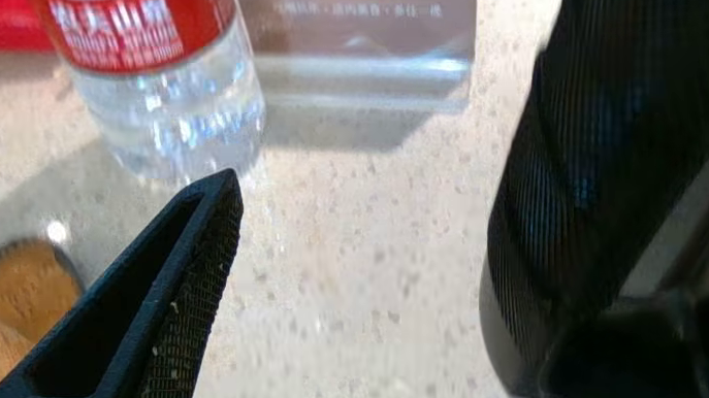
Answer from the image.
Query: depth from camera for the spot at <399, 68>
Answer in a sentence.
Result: In this image, the depth of the spot at <399, 68> is roughly 30.8 cm.
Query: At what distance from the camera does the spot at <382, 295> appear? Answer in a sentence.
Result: Relative to the camera, the spot at <382, 295> sits at a depth of 23.8 cm.
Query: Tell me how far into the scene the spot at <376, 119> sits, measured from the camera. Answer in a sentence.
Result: The distance between the lens and the spot at <376, 119> is 29.7 cm.
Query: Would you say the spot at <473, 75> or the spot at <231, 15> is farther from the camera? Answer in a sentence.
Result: Of the pair the spot at <473, 75> and the spot at <231, 15>, the one farther out is the spot at <473, 75>.
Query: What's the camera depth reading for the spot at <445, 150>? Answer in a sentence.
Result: By my estimate, the spot at <445, 150> is 28.1 cm from the camera.
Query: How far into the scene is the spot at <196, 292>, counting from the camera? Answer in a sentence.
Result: The camera is separated from the spot at <196, 292> by 10.6 cm.
